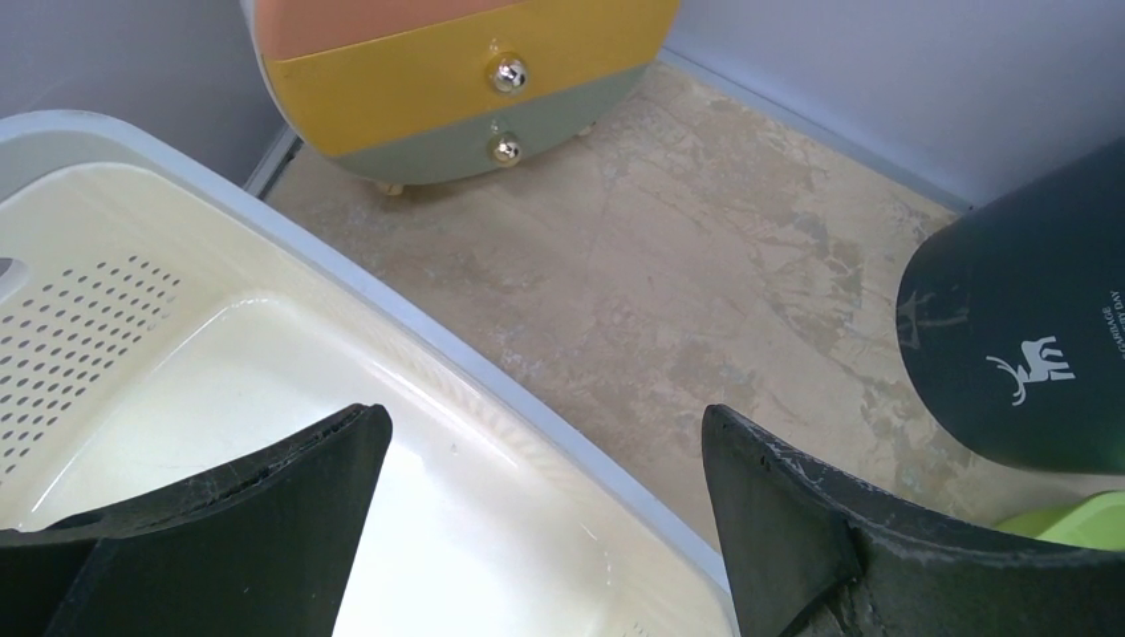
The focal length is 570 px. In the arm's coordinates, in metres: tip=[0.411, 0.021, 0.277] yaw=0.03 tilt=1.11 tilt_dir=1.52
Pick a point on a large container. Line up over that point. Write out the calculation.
Large container: pixel (1014, 279)
Spot straight below the gripper: (500, 456)
Gap right in the picture: about 0.320 m
Gap up in the picture: about 0.108 m
Picture right, in the arm's axes = (cos(yaw), sin(yaw)) = (cos(0.03), sin(0.03)) = (1.000, 0.030)
Picture up, in the arm's axes = (-sin(yaw), cos(yaw)) = (-0.030, 1.000)
Move = gap right * picture right + gap up * picture up = 0.320 * (1.000, 0.030) + 0.108 * (-0.030, 1.000) = (0.317, 0.118) m
New position = tip + move = (0.411, 0.021) + (0.317, 0.118) = (0.728, 0.139) m
Length of the move = sqrt(0.317^2 + 0.118^2) = 0.338 m
Lined up before the move (within 0.02 m)? 0.338 >= 0.02, so no
